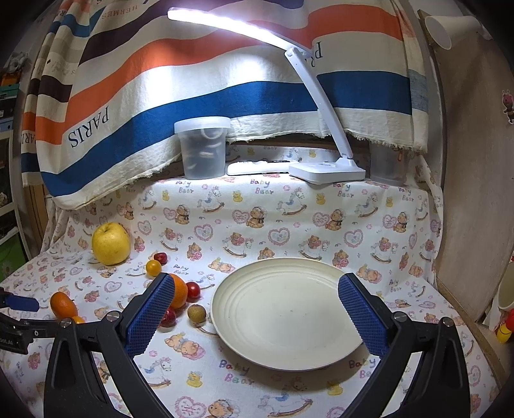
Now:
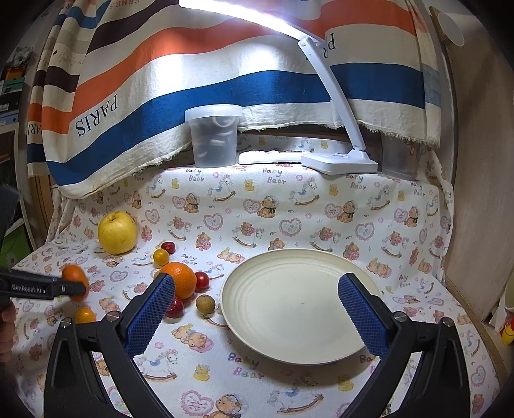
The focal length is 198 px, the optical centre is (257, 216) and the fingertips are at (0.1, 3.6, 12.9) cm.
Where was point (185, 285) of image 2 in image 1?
[177, 295]
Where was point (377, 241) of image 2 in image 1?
[366, 248]
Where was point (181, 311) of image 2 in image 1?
[173, 320]
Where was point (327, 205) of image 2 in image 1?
[314, 214]
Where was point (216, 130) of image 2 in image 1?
[204, 142]
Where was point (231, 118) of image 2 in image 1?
[219, 130]
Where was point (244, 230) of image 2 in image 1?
[234, 240]
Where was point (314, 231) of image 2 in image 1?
[303, 240]
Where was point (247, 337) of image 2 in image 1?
[238, 345]
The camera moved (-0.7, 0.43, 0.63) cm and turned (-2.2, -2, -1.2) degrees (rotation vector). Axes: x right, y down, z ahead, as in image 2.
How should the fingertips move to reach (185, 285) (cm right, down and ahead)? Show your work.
In image 1: (177, 295)
Lens distortion: too large to triangulate
Depth ≈ 21.4 cm
Right of the camera ≈ -8.5 cm
Down from the camera ≈ 8.2 cm
Offset = (right, down, depth) - fingertips = (-8.5, 8.2, 21.4) - (0.1, 3.6, 12.9) = (-8.6, 4.6, 8.5) cm
If I closed now, would that point be between the fingertips? no
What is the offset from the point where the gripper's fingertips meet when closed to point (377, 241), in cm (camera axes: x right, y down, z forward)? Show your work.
In image 1: (366, 248)
Lens distortion: too large to triangulate
Depth ≈ 29.4 cm
Right of the camera ≈ 20.8 cm
Down from the camera ≈ 4.3 cm
Offset = (right, down, depth) - fingertips = (20.8, 4.3, 29.4) - (0.1, 3.6, 12.9) = (20.7, 0.7, 16.5) cm
If I closed now, would that point be between the fingertips? no
